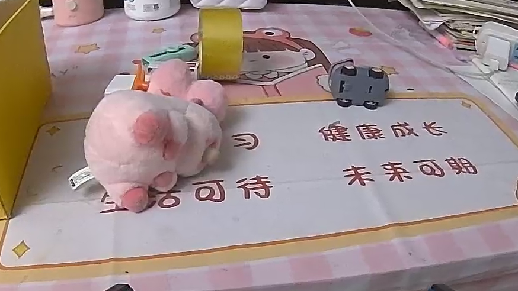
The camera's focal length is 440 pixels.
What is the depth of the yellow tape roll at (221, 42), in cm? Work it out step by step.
Actual size ≈ 4.5 cm
Edge pixels: (198, 45), (243, 45)
Size in pixels = 243 - 198 = 45 px
Distance from the camera = focal length * actual size / size in pixels = 440 * 4.5 / 45 = 44.0 cm
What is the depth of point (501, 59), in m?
0.556
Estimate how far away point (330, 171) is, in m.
0.370
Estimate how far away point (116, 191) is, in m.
0.303
